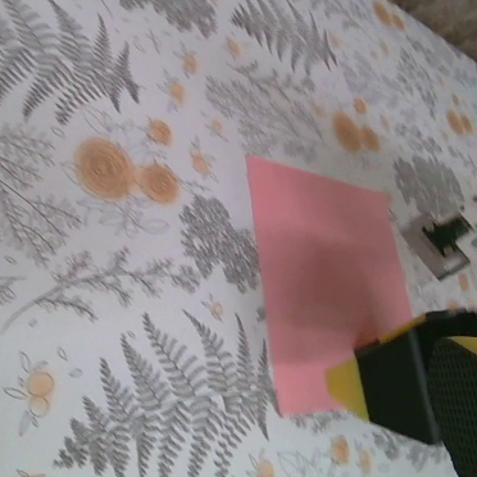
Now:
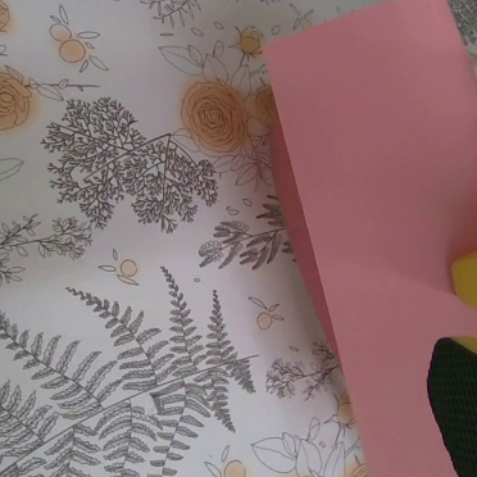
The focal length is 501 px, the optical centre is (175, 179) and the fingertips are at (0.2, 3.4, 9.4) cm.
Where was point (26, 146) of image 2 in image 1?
[171, 216]
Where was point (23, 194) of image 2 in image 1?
[166, 244]
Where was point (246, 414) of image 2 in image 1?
[276, 431]
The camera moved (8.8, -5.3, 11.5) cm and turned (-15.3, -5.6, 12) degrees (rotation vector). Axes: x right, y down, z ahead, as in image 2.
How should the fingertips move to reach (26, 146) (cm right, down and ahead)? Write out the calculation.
Match in image 1: (171, 216)
Lens distortion: small
With the camera's turn undone = (171, 216) rotated by (15.3, 5.6, -12) degrees = (214, 76)
Disparity in x = 214 - 26 = 188 px
Pixels from centre = 214 - 175 = 39 px
Depth = (focal length * move right - pixels from centre * move ahead) / disparity = (501 * 8.8 - 39 * 11.5) / 188 = (4408.8 - 448.5) / 188 = 3960.3 / 188 = 21.1 cm
Right of the camera = (x - centre x) * depth / focal length = (26 - 175) * 21.1 / 501 = -6.3 cm
Down from the camera = (y - centre y) * depth / focal length = (146 - 179) * 21.1 / 501 = -1.4 cm
From the fingertips = (right, down, depth) - fingertips = (-6.3, -1.4, 21.1) - (0.2, 3.4, 9.4) = (-6.5, -4.8, 11.7) cm
Between the fingers? no
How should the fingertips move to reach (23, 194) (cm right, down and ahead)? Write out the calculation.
Match in image 1: (166, 244)
Lens distortion: small
With the camera's turn undone = (166, 244) rotated by (15.3, 5.6, -12) degrees = (215, 106)
Disparity in x = 215 - 23 = 192 px
Pixels from centre = 215 - 175 = 40 px
Depth = (focal length * move right - pixels from centre * move ahead) / disparity = (501 * 8.8 - 40 * 11.5) / 192 = (4408.8 - 460) / 192 = 3948.8 / 192 = 20.6 cm
Right of the camera = (x - centre x) * depth / focal length = (23 - 175) * 20.6 / 501 = -6.2 cm
Down from the camera = (y - centre y) * depth / focal length = (194 - 179) * 20.6 / 501 = 0.6 cm
From the fingertips = (right, down, depth) - fingertips = (-6.2, 0.6, 20.6) - (0.2, 3.4, 9.4) = (-6.4, -2.8, 11.2) cm
Between the fingers? no
